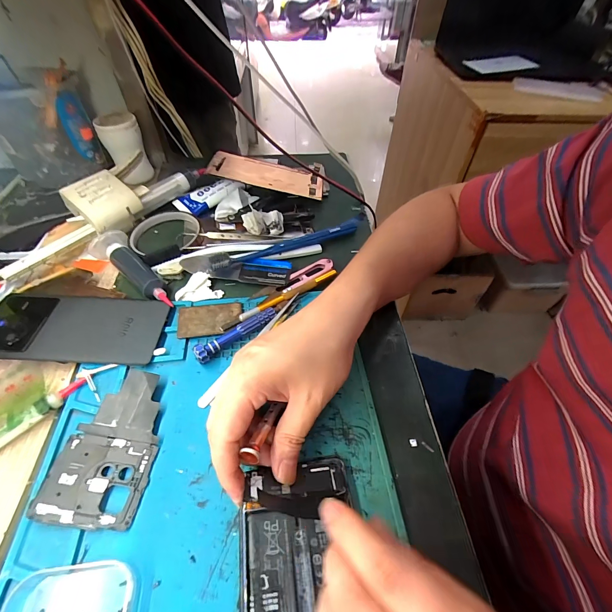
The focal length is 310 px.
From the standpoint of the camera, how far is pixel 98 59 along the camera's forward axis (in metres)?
0.414

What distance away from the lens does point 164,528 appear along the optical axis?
0.203 m

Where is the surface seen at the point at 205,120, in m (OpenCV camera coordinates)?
(-0.178, -0.329, 0.550)

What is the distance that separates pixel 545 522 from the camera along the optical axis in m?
0.244

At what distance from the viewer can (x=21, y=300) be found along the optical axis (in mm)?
301

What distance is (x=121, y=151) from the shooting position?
428mm

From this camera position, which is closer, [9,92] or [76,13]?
[9,92]

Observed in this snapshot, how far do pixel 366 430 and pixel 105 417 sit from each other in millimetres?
201

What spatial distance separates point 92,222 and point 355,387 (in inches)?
13.19

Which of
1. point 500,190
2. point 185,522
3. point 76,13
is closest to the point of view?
point 185,522

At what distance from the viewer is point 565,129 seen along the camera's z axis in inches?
26.23

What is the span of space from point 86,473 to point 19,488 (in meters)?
0.051

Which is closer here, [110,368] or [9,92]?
[110,368]

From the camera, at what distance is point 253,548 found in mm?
191

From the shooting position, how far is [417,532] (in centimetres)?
20.6

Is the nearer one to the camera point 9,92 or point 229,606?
point 229,606

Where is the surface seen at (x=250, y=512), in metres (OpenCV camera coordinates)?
(-0.036, 0.135, 0.203)

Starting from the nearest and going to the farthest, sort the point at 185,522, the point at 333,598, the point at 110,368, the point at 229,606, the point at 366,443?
the point at 333,598, the point at 229,606, the point at 185,522, the point at 366,443, the point at 110,368

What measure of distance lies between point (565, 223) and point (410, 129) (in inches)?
33.84

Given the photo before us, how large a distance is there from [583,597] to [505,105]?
0.738 metres

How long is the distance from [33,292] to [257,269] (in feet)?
0.737

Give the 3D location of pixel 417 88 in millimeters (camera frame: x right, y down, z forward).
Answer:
(319, -619, 886)

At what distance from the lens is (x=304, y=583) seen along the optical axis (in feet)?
0.594
